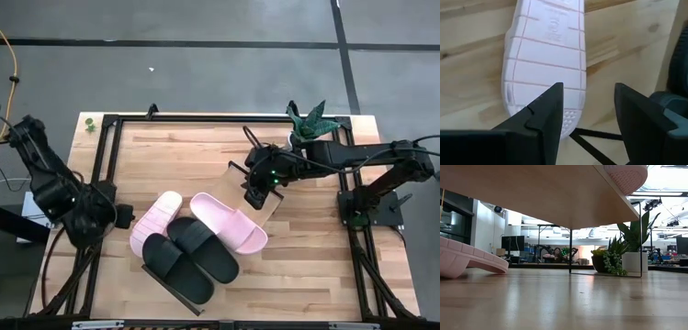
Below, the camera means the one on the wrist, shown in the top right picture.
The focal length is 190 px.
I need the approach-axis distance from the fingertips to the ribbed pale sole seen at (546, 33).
about 13.1 centimetres
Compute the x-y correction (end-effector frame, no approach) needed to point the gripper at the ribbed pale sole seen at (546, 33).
4.4 centimetres to the left / 0.5 centimetres up
